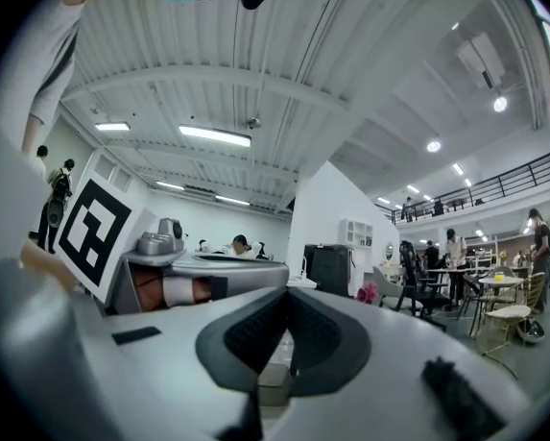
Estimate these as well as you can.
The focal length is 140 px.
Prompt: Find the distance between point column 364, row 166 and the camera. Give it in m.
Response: 6.62 m.

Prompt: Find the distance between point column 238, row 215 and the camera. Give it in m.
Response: 4.80 m.

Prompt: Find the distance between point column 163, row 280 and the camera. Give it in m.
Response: 0.08 m.

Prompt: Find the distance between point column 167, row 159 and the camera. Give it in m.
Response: 3.28 m.

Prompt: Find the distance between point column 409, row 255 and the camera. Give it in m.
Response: 1.22 m.

